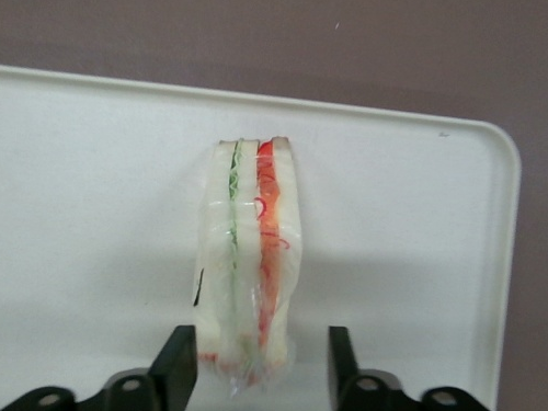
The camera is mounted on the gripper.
Operator: Roughly how long would you say the sandwich located at column 249, row 259 is?
1) 25.9cm
2) 47.1cm
3) 14.2cm
4) 7.8cm
Robot: 3
